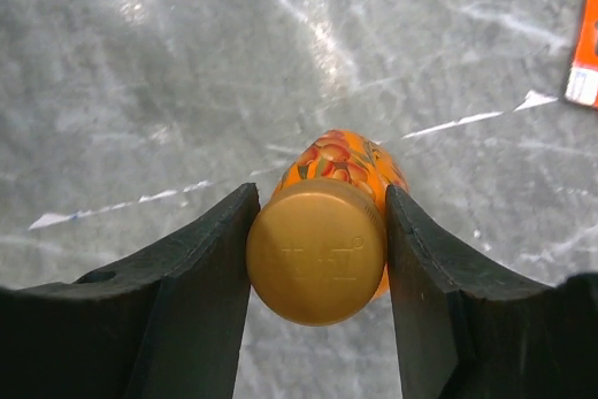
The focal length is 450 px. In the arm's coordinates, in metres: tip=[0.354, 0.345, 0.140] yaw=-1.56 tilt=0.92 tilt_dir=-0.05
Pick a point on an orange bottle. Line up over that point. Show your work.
Orange bottle: at (316, 246)
Going straight down, the gripper lands at: (320, 196)
Offset right in the picture ~ -0.002 m
Offset up in the picture ~ -0.011 m
Picture right, in the arm's axes = (cos(yaw), sin(yaw)) = (cos(-1.56), sin(-1.56)) = (0.011, -1.000)
Picture up, in the arm's axes = (-sin(yaw), cos(yaw)) = (1.000, 0.011)
Move = offset right * picture right + offset up * picture up = -0.002 * (0.011, -1.000) + (-0.011) * (1.000, 0.011) = (-0.011, 0.002) m
New position = tip + move = (0.354, 0.345) + (-0.011, 0.002) = (0.343, 0.347) m
Length of the move = sqrt((-0.011)**2 + 0.002**2) = 0.011 m
Already lined up (within 0.02 m)? 0.011 < 0.02, so yes
